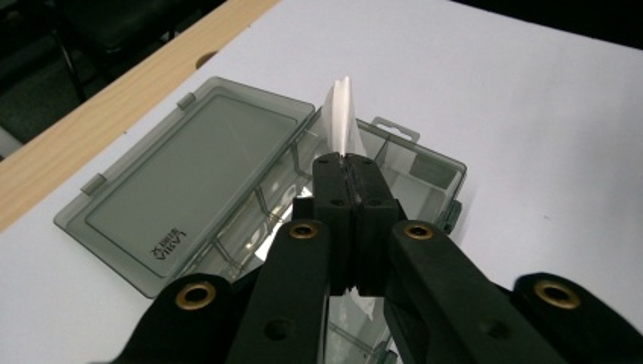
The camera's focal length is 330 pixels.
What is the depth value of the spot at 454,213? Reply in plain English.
It's about 239 mm away.

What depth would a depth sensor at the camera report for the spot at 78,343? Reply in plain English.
Around 224 mm.

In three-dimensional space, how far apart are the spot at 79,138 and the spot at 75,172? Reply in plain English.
I get 48 mm.

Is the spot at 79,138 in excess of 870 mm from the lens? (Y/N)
N.

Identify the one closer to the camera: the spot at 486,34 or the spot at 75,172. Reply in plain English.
It looks like the spot at 75,172 is nearer.

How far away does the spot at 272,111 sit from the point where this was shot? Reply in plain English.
The camera is 320 mm from the spot at 272,111.

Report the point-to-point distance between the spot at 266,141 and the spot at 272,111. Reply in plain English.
The distance is about 34 mm.

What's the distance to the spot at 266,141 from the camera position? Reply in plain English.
The depth is 308 mm.

